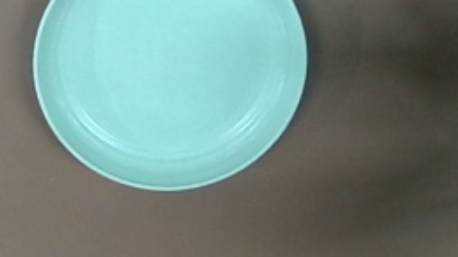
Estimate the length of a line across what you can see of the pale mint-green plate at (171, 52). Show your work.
Actual size ~ 19.7 cm
Edges: (34, 61), (305, 61)
Size in pixels = 305 - 34 = 271 px
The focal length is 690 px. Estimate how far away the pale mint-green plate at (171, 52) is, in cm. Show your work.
Distance from the camera = focal length * actual size / size in pixels = 690 * 19.7 / 271 = 50.2 cm
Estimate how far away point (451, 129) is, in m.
0.550
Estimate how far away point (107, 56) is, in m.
0.521
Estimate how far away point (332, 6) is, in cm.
51.5
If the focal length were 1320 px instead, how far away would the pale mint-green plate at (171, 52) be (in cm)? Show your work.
Distance from the camera = focal length * actual size / size in pixels = 1320 * 19.7 / 271 = 96.0 cm
